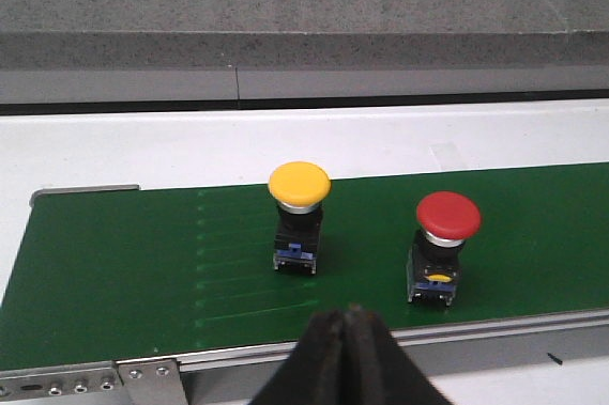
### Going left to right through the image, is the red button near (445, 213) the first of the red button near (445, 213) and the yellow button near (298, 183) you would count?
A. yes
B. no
B

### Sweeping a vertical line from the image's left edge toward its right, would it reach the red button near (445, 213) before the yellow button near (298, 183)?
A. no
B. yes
A

